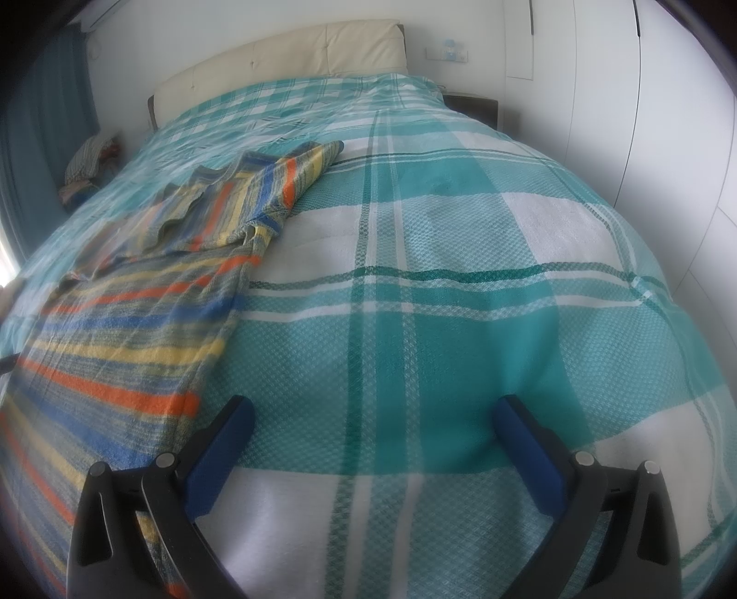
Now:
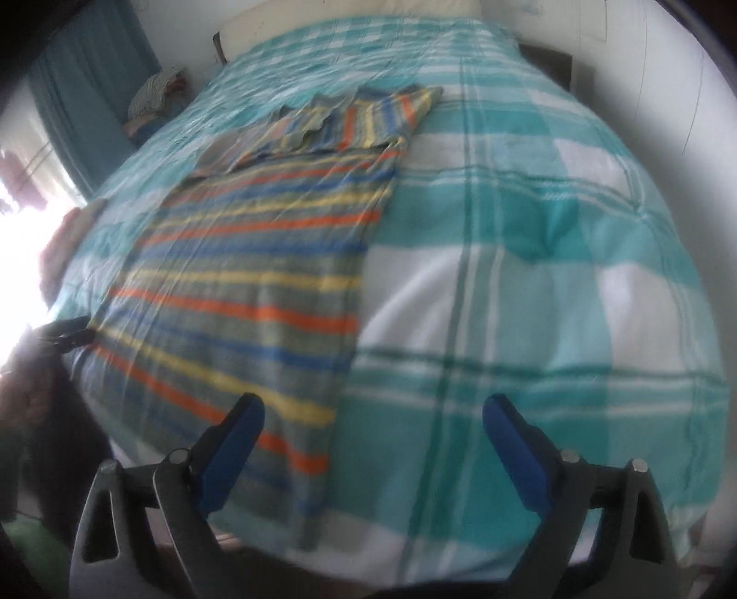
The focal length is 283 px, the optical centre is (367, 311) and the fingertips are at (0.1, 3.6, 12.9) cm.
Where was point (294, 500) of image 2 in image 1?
out of view
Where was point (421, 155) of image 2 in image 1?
[294, 250]
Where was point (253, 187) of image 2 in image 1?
[96, 310]
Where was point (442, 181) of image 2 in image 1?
[313, 310]
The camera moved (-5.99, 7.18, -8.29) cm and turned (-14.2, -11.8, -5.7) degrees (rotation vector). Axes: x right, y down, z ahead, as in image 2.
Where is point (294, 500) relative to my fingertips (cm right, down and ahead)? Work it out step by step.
Match in image 1: out of view, so can't triangulate
Estimated depth ≈ 12.3 cm
Right of the camera ≈ -3.9 cm
Down from the camera ≈ 10.1 cm
From the fingertips = (right, down, depth) - fingertips = (-3.9, 10.1, 12.3) - (0.1, 3.6, 12.9) = (-4.0, 6.5, -0.6) cm
Between the fingers? no
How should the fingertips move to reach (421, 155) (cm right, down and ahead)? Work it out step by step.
Match in image 1: (294, 250)
Lens distortion: too large to triangulate
Estimated depth ≈ 23.8 cm
Right of the camera ≈ 5.1 cm
Down from the camera ≈ -14.8 cm
From the fingertips = (right, down, depth) - fingertips = (5.1, -14.8, 23.8) - (0.1, 3.6, 12.9) = (5.0, -18.4, 10.9) cm
Between the fingers? no
